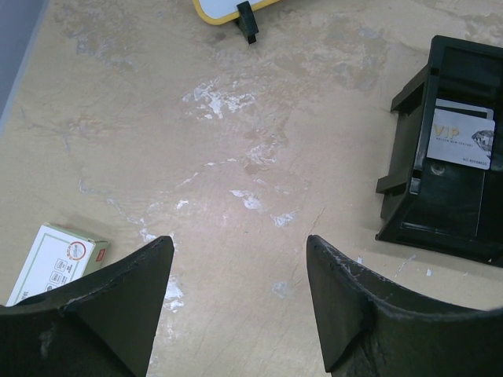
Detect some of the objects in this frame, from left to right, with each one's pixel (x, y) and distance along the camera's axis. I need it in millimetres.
white cardboard box: [58, 256], 281 mm
black plastic tray: [442, 206], 312 mm
silver VIP card: [460, 138], 315 mm

